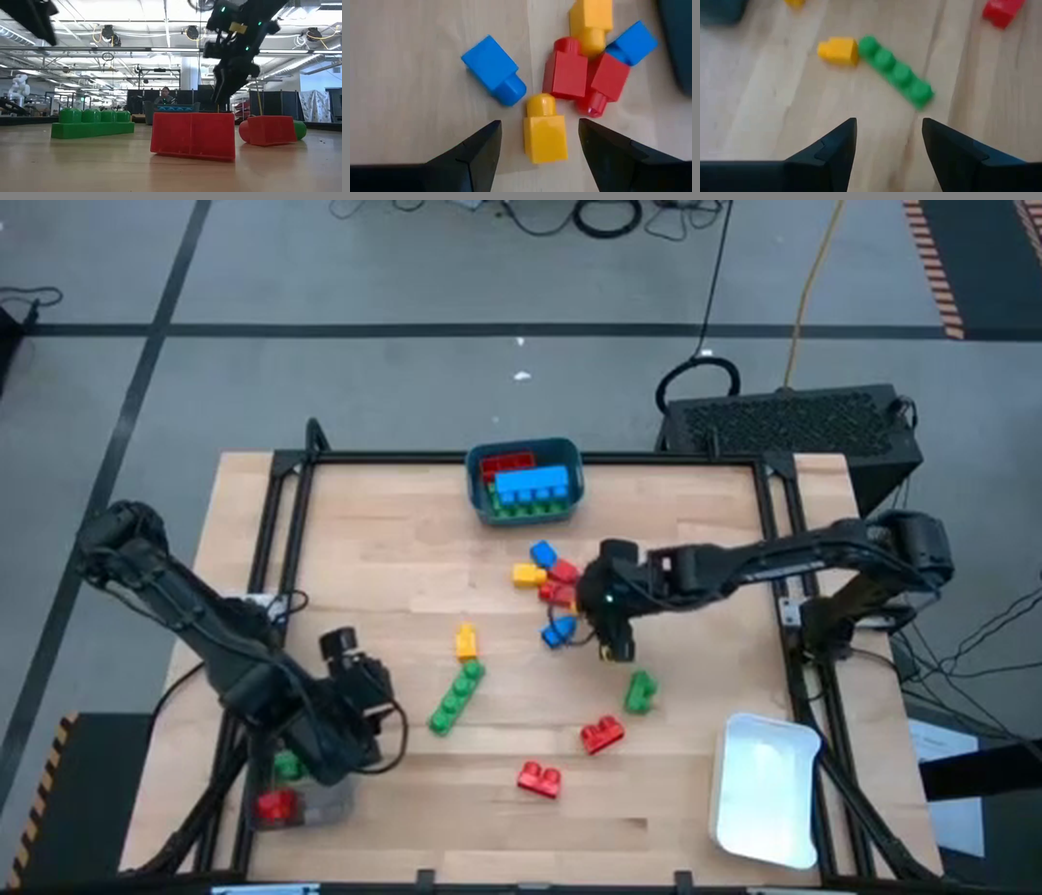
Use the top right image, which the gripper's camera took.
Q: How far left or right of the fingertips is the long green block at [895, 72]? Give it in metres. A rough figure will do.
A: right by 0.02 m
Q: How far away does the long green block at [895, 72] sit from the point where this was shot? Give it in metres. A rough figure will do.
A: 0.22 m
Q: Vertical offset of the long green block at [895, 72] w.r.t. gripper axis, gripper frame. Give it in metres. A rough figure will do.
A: up by 0.01 m
